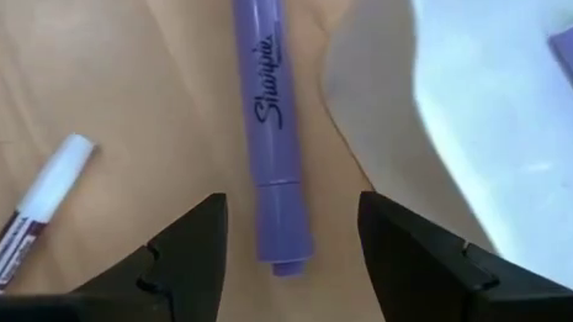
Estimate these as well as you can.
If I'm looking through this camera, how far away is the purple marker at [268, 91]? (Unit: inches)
5.0
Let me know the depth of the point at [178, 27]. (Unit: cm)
13.7
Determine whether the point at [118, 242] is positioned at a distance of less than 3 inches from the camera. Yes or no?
no
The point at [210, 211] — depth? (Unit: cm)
9.1
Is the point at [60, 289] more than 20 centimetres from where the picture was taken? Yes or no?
no
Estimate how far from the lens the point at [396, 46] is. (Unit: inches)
3.2
